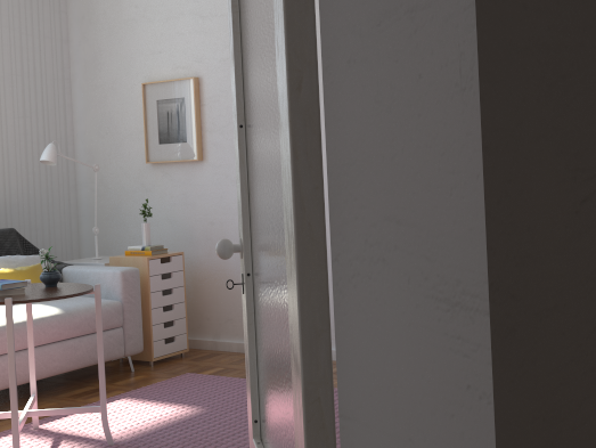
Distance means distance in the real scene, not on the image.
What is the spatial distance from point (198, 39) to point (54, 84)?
1087 millimetres

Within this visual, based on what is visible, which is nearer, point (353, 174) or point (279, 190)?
point (353, 174)

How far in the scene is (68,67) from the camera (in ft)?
22.5

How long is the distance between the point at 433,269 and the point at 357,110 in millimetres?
106

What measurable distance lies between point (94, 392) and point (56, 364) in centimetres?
26

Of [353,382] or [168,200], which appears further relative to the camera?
[168,200]

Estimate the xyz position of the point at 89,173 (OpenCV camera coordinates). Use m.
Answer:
(-1.43, -0.34, 6.84)

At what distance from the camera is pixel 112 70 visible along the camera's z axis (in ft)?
21.9

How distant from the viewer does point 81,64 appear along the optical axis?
6809mm

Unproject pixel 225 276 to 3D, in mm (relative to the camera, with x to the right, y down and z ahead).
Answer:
(-456, 326, 6303)

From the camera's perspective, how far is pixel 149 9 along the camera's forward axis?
6.46 m

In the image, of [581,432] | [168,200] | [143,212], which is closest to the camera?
[581,432]

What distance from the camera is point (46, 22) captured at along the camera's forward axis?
6.57m

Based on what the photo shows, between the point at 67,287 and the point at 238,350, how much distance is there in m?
2.21

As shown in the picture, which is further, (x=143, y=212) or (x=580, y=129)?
(x=143, y=212)

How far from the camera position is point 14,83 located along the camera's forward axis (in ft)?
20.7

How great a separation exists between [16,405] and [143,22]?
11.0 ft

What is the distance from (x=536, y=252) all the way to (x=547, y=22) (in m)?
0.15

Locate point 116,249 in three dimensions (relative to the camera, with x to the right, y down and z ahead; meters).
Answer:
(-1.22, 0.17, 6.76)

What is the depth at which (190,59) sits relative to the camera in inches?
249

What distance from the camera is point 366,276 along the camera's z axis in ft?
2.04

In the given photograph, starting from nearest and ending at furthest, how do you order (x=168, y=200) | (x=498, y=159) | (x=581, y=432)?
1. (x=498, y=159)
2. (x=581, y=432)
3. (x=168, y=200)

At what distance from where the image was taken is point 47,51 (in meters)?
6.58
